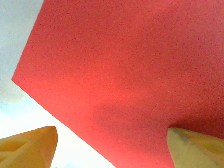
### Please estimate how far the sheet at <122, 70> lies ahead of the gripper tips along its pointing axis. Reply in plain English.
About 0.007 meters along the axis.

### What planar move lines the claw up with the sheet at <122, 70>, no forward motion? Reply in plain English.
Move 0.005 meters right and 0.043 meters up to align with the sheet at <122, 70>.

